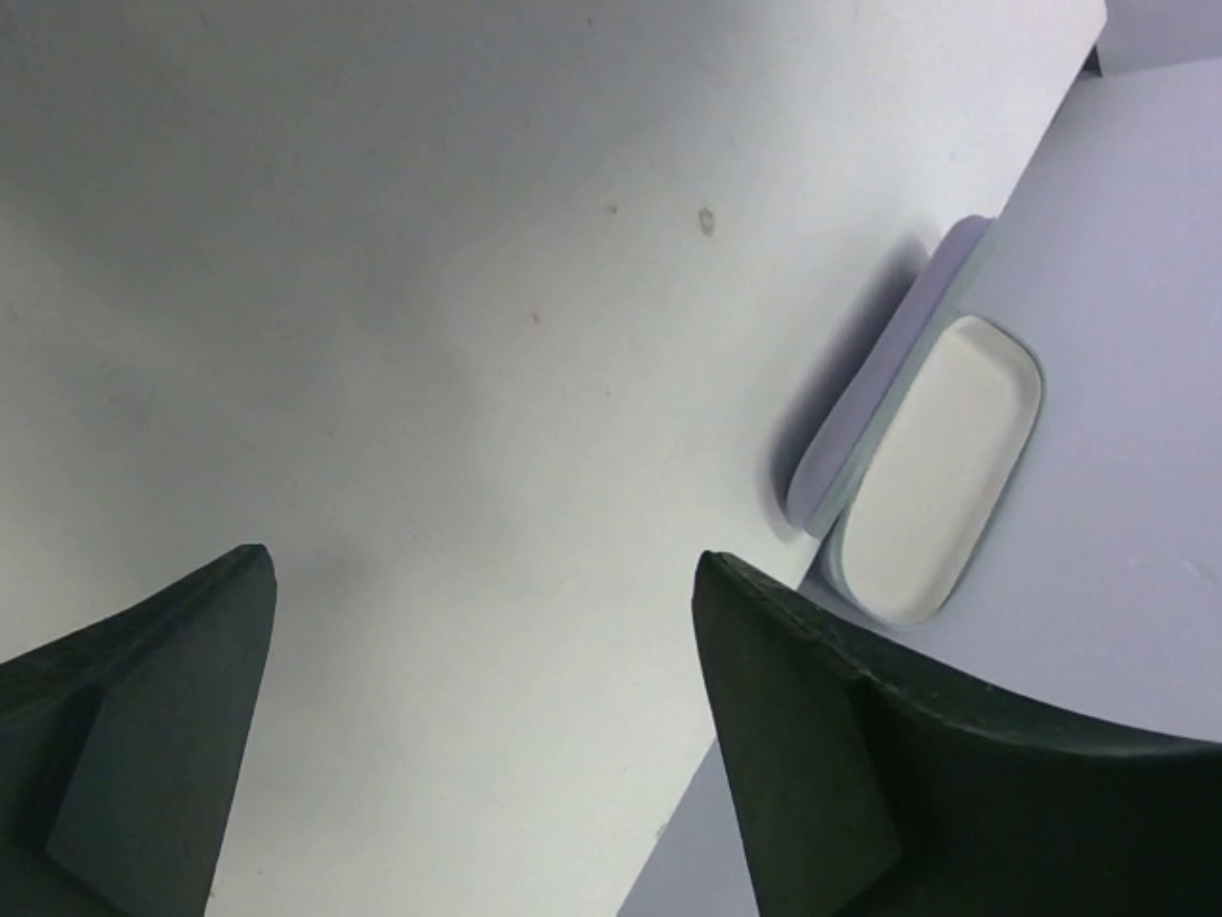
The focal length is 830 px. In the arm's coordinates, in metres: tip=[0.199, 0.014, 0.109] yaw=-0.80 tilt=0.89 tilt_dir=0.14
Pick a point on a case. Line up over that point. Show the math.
Case: at (927, 469)
Spot straight below the gripper: (257, 458)
Error right in the picture ≈ 0.360 m
Error up in the picture ≈ -0.044 m
Picture right, in the arm's axes = (cos(yaw), sin(yaw)) = (cos(-0.80), sin(-0.80)) = (0.697, -0.717)
Picture up, in the arm's axes = (-sin(yaw), cos(yaw)) = (0.717, 0.697)
Move = error right × picture right + error up × picture up = 0.360 × (0.697, -0.717) + (-0.044) × (0.717, 0.697) = (0.219, -0.289) m
New position = tip + move = (0.199, 0.014) + (0.219, -0.289) = (0.418, -0.275) m
Length of the move = √(0.219² + (-0.289)²) = 0.363 m
Lined up already (within 0.02 m)? 0.363 ≥ 0.02, so no
